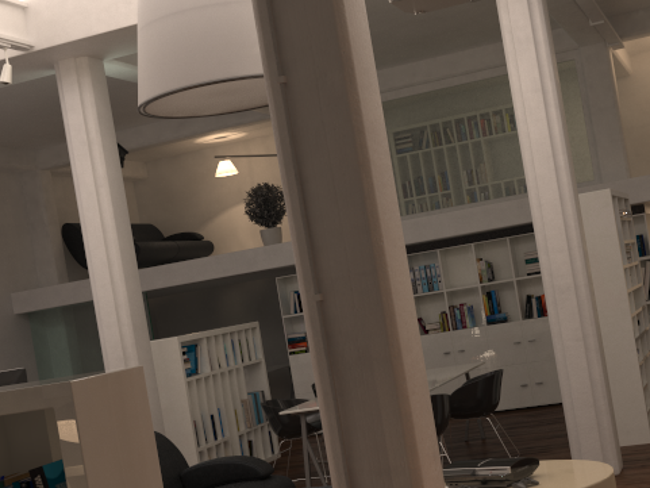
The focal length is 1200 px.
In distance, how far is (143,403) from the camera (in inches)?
184

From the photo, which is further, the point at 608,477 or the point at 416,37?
the point at 416,37

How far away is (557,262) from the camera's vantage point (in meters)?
11.1

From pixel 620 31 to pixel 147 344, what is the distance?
8.46 m

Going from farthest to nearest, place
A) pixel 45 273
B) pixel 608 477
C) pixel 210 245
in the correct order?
pixel 210 245 → pixel 45 273 → pixel 608 477

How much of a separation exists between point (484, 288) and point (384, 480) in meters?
12.7

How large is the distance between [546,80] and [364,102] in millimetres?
6316

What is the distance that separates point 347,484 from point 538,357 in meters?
12.4

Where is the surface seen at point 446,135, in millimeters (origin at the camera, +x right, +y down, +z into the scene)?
(1831, -1621, 18164)

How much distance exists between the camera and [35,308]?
63.5ft

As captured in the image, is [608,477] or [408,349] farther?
[608,477]

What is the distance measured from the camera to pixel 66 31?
39.3 feet

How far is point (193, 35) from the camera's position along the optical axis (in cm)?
839

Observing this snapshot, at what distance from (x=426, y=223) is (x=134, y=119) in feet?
16.7

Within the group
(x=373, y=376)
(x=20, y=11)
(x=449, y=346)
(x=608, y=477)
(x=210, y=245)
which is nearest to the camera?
(x=373, y=376)

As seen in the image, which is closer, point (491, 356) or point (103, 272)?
point (103, 272)

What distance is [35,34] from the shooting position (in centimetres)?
1211

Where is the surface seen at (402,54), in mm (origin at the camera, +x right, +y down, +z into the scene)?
(1105, -2709, 17380)

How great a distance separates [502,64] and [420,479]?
13338 mm

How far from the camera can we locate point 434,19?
15.4 m

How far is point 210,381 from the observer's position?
46.1 ft

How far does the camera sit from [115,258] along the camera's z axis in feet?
41.6

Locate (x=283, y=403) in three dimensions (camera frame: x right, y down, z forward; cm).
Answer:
(-49, 186, 1389)
